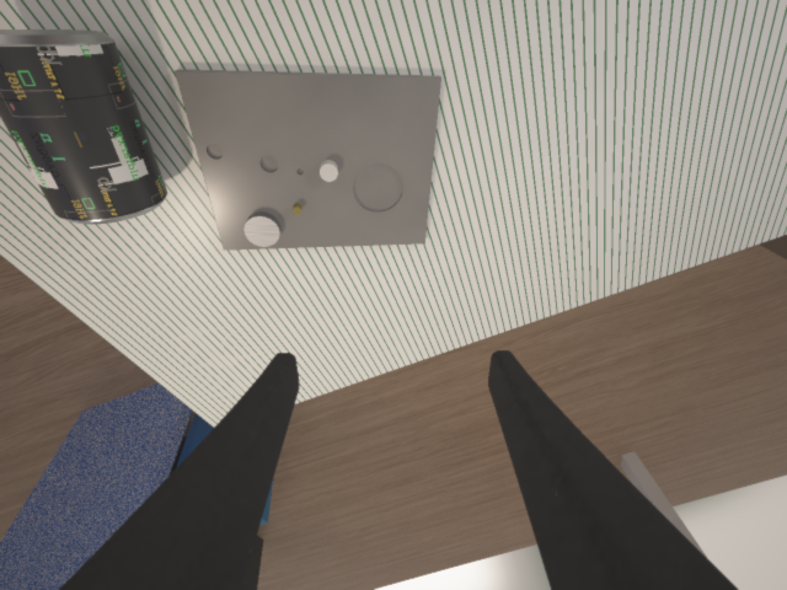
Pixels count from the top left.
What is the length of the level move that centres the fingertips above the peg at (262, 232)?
10.8 centimetres
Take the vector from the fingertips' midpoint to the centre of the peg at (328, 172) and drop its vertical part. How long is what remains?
2.6 centimetres
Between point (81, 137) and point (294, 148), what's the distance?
13.7 centimetres
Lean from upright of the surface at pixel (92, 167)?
65 degrees
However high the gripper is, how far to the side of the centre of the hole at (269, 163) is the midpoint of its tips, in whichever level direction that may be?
7.4 centimetres
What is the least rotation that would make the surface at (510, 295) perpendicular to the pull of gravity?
0 degrees
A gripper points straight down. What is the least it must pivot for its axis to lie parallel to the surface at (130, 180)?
37 degrees
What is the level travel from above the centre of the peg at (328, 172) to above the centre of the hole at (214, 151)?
9.1 centimetres
